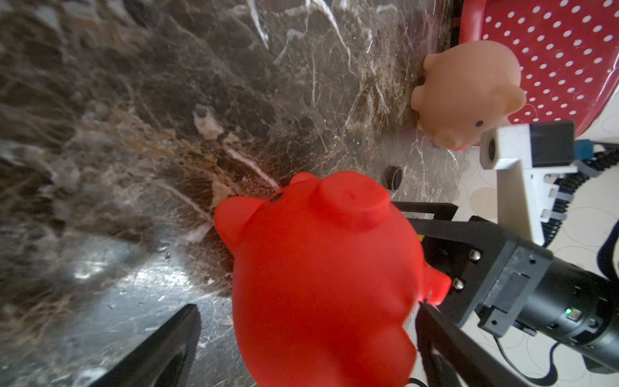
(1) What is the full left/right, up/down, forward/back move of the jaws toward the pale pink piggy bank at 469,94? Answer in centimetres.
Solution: right by 18 / up by 7 / forward by 20
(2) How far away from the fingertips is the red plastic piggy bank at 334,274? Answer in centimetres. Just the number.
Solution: 3
